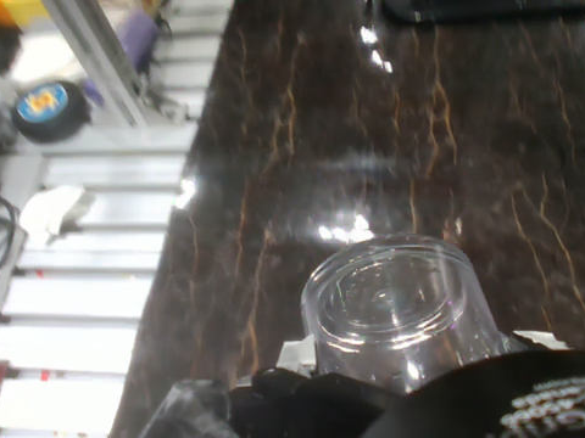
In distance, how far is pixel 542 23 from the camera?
21.85 inches

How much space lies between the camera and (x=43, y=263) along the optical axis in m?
0.496

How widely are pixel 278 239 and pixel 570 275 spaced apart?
227 millimetres

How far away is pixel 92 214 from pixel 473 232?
13.33 inches

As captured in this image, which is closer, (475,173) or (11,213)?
(475,173)

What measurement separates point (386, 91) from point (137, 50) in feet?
0.902

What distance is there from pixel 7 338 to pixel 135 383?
126 mm

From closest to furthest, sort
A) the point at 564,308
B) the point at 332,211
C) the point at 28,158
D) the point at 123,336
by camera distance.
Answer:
the point at 564,308 → the point at 123,336 → the point at 332,211 → the point at 28,158

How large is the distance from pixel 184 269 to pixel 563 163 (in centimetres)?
32.8

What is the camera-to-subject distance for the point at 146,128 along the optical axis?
0.567 meters

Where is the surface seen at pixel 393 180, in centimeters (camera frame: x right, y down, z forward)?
(8.7, -3.3, 47.5)

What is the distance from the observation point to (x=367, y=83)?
55.0 cm

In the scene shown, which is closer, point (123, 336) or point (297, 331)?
point (297, 331)

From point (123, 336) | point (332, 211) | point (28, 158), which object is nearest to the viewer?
point (123, 336)

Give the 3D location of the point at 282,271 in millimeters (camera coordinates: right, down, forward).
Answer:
(-8, 43, 445)

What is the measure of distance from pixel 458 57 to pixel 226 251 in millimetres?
303

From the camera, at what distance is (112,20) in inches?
23.56

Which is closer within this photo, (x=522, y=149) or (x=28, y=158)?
(x=522, y=149)

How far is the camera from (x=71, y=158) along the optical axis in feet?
1.851

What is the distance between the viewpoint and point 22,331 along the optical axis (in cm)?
46.1

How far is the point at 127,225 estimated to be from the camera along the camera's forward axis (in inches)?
19.75

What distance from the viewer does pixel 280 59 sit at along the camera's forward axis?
59.5 cm

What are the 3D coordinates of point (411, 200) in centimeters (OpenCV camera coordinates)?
(10.0, -1.6, 46.1)
